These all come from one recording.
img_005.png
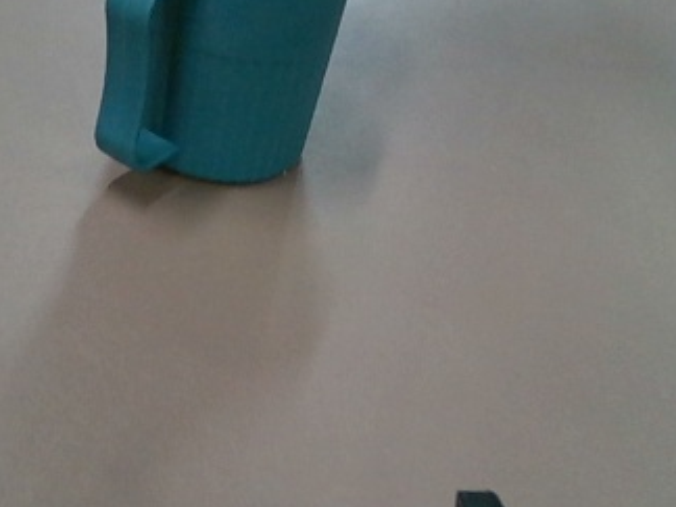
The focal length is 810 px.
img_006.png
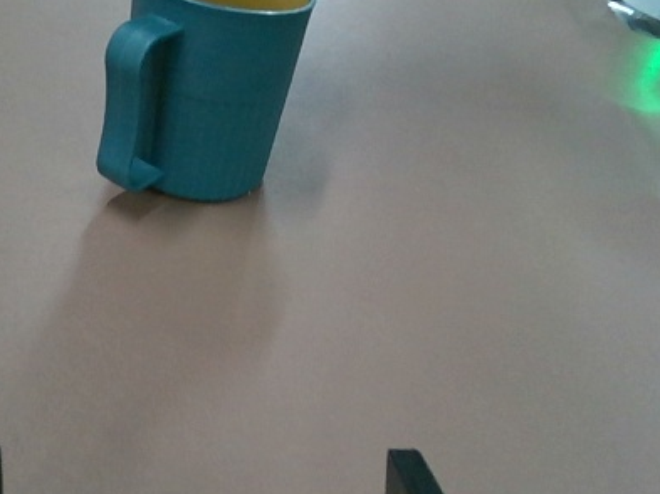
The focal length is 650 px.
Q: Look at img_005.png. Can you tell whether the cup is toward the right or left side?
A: left
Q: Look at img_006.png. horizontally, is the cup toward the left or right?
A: left
